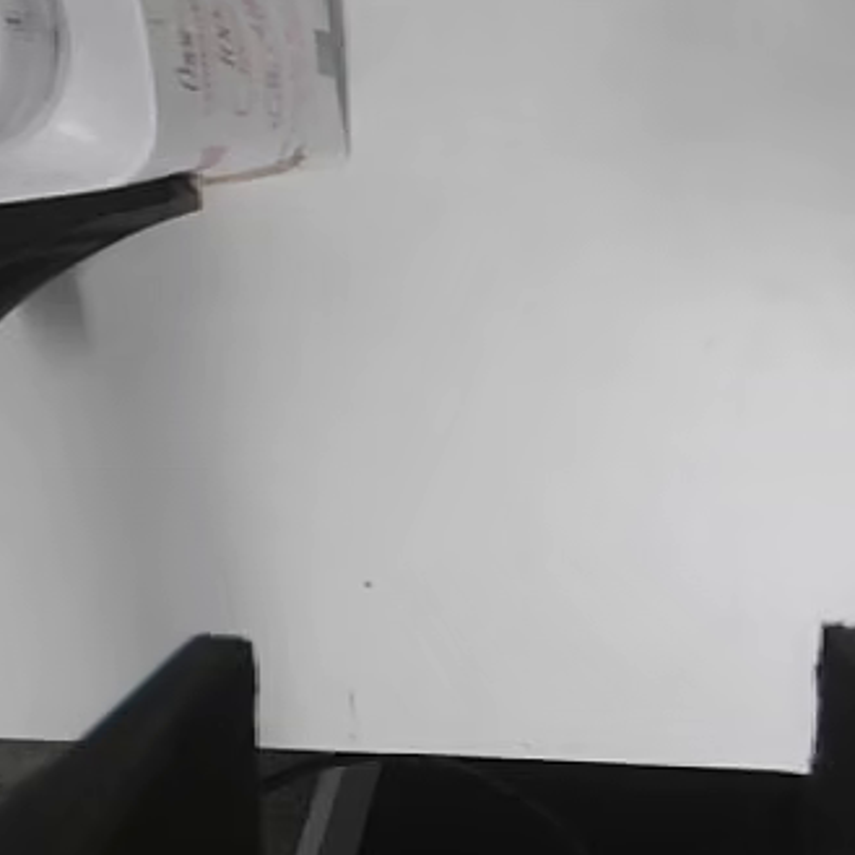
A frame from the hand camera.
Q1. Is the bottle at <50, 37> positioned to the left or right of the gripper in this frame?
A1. left

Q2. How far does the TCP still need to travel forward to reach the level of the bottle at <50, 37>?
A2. 136 mm

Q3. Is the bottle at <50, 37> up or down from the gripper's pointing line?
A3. up

